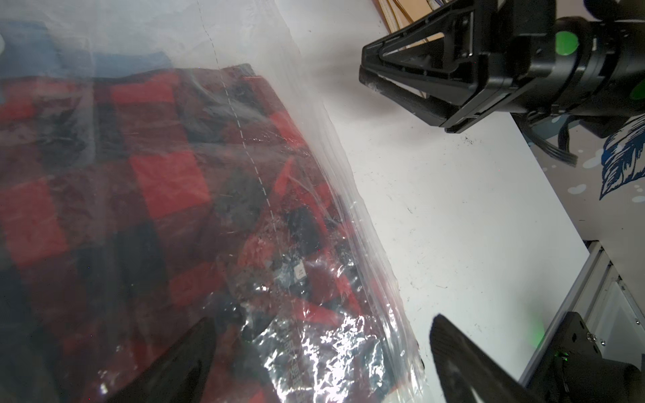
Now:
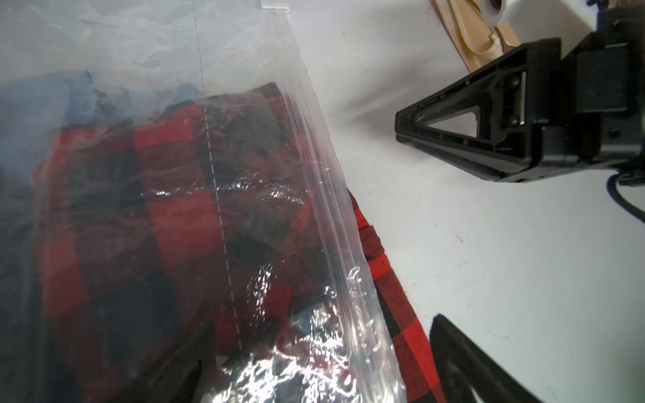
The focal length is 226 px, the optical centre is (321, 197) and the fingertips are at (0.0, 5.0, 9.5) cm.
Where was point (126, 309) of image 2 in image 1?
[113, 259]
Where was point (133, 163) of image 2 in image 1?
[109, 119]
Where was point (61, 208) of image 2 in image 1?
[26, 155]
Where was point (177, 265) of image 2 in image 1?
[165, 218]
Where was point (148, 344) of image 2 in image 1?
[138, 292]
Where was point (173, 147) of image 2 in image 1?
[154, 108]
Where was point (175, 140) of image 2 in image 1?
[155, 101]
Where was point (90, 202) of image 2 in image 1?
[61, 151]
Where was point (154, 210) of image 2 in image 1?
[136, 165]
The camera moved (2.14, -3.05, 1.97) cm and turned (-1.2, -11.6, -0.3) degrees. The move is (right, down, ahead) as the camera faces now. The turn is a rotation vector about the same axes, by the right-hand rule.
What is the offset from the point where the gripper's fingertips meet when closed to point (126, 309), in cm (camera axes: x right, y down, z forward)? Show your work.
In image 1: (113, 259)
Lens distortion: small
Corrected for the turn = (113, 259) rotated by (1.2, 11.6, 0.3) degrees = (186, 245)
Shift in y = 245 - 309 = -64 px
Pixels from centre = 245 - 197 = 48 px
Depth = (focal length * move down - pixels from centre * move ahead) / shift = (226 * (-3.05) - 48 * 1.97) / (-64) = (-689.3 - 94.56) / (-64) = -783.86 / (-64) = 12.2 cm
Right of the camera: about -10.5 cm
Down from the camera: about 5.7 cm
Offset = (right, down, depth) - fingertips = (-10.5, 5.7, 12.2) - (0.0, 5.0, 9.5) = (-10.5, 0.7, 2.7) cm
Would closing now pinch that exact spot? no
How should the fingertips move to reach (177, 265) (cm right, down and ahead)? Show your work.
In image 1: (165, 218)
Lens distortion: small
Corrected for the turn = (165, 218) rotated by (1.2, 11.6, 0.3) degrees = (225, 211)
Shift in y = 211 - 265 = -54 px
Pixels from centre = 211 - 197 = 14 px
Depth = (focal length * move down - pixels from centre * move ahead) / shift = (226 * (-3.05) - 14 * 1.97) / (-54) = (-689.3 - 27.58) / (-54) = -716.88 / (-54) = 13.3 cm
Right of the camera: about -8.4 cm
Down from the camera: about 3.8 cm
Offset = (right, down, depth) - fingertips = (-8.4, 3.8, 13.3) - (0.0, 5.0, 9.5) = (-8.4, -1.2, 3.8) cm
Would closing now pinch that exact spot? no
